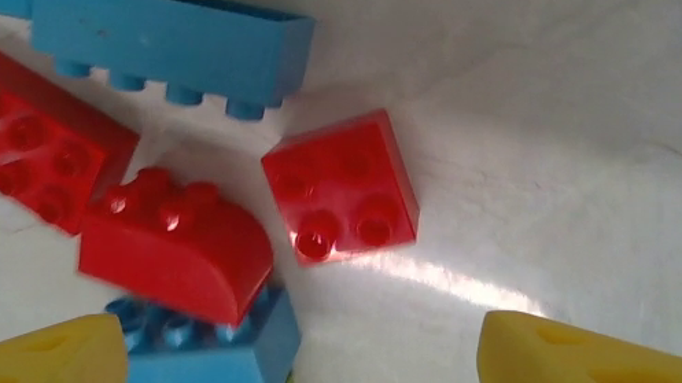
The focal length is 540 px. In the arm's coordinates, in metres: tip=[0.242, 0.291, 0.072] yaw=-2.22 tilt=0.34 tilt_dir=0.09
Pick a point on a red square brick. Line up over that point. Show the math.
Red square brick: pixel (342, 184)
Going straight down, the gripper lands at: (340, 240)
Error right in the picture ~ 0.001 m
Error up in the picture ~ 0.014 m
Picture right, in the arm's axes = (cos(yaw), sin(yaw)) = (cos(-2.22), sin(-2.22)) = (-0.605, -0.797)
Picture up, in the arm's axes = (-sin(yaw), cos(yaw)) = (0.797, -0.605)
Move = error right * picture right + error up * picture up = 0.001 * (-0.605, -0.797) + 0.014 * (0.797, -0.605) = (0.011, -0.009) m
New position = tip + move = (0.242, 0.291) + (0.011, -0.009) = (0.253, 0.282) m
Length of the move = sqrt(0.011**2 + (-0.009)**2) = 0.014 m
Lined up before moving (within 0.02 m)? 0.014 < 0.02, so yes
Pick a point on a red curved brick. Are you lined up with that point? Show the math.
Red curved brick: pixel (174, 239)
Going straight down, the gripper lands at: (340, 240)
Error right in the picture ~ -0.040 m
Error up in the picture ~ 0.001 m
Picture right, in the arm's axes = (cos(yaw), sin(yaw)) = (cos(-2.22), sin(-2.22)) = (-0.605, -0.797)
Picture up, in the arm's axes = (-sin(yaw), cos(yaw)) = (0.797, -0.605)
Move = error right * picture right + error up * picture up = -0.040 * (-0.605, -0.797) + 0.001 * (0.797, -0.605) = (0.025, 0.031) m
New position = tip + move = (0.242, 0.291) + (0.025, 0.031) = (0.267, 0.322) m
Length of the move = sqrt(0.025**2 + 0.031**2) = 0.040 m
Lined up (within 0.02 m)? 0.040 >= 0.02, so no
